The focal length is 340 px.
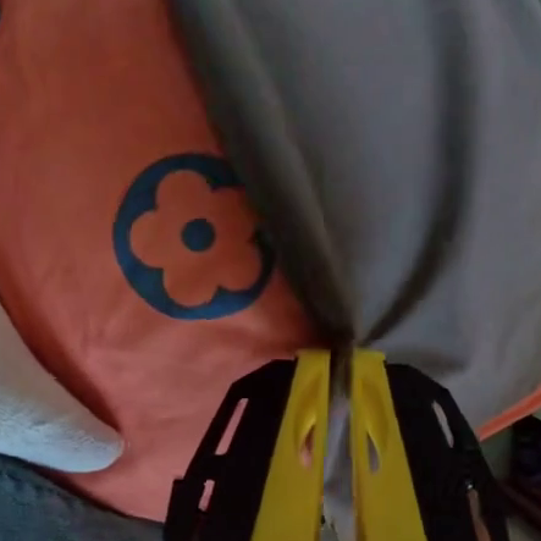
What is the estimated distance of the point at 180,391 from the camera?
6.38 inches

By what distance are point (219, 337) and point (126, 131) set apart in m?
0.107

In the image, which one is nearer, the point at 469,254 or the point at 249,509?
the point at 249,509

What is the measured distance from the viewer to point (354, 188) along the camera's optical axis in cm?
16.0

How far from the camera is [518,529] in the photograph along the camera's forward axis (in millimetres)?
867

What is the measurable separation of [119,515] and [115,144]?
22.4cm

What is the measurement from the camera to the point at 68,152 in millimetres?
149

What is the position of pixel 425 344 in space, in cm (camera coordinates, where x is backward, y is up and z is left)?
(-17.3, -3.9, -8.5)

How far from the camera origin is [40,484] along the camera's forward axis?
167mm

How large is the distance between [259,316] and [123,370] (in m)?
0.072

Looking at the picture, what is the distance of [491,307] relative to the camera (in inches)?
6.89

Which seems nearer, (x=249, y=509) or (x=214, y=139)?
(x=249, y=509)

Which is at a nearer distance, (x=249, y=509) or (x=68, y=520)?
(x=249, y=509)

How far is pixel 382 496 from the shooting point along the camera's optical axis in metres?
0.058

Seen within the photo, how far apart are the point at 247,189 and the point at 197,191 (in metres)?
0.022

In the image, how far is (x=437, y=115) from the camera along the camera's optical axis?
0.524 feet

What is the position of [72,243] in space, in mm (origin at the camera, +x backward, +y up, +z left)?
(-152, 16, 93)

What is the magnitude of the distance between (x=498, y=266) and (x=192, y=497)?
0.633 ft

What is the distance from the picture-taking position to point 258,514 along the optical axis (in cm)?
5.8

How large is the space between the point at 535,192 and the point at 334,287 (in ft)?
0.470

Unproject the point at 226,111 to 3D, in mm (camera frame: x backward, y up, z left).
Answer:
(-149, 71, 21)
